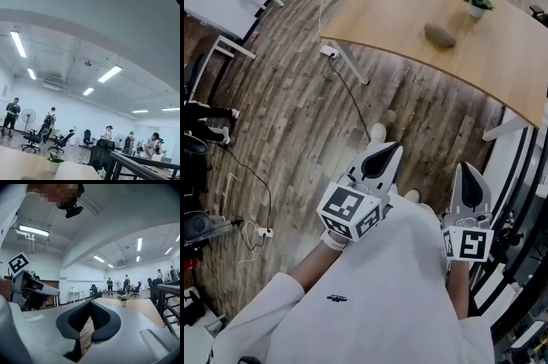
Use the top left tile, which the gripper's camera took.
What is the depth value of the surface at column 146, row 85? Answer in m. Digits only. 4.90
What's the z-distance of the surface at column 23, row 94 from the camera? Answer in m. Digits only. 5.79
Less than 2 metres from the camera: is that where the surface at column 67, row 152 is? no
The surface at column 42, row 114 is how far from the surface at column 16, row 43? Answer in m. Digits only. 3.73
